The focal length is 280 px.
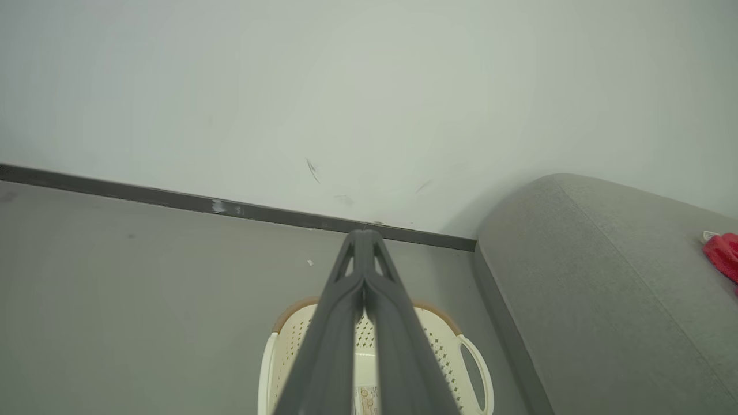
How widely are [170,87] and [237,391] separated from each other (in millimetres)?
487

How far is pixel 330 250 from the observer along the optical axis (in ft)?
2.102

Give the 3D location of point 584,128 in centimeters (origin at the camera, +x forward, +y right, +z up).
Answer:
(54.3, 42.3, 13.9)

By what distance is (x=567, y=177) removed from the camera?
0.537 meters

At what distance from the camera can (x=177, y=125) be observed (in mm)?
500

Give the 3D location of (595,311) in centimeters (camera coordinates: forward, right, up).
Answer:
(38.7, 31.9, -15.9)

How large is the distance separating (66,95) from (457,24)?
2.136ft

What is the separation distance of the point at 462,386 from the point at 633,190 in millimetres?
497

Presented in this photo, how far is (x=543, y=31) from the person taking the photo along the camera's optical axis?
42.7 centimetres

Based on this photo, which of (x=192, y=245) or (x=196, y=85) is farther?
(x=192, y=245)

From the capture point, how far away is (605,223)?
43.1 centimetres

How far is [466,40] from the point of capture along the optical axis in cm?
43.3

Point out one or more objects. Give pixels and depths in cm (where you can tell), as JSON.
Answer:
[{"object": "clothing", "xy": [722, 253]}, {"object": "seat", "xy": [600, 288], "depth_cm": 39.1}]

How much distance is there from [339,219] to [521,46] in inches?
19.38

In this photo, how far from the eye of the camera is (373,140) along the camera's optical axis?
546 millimetres

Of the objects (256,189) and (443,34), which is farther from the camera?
(256,189)

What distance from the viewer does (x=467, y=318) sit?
0.619 meters

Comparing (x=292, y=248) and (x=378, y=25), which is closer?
(x=378, y=25)
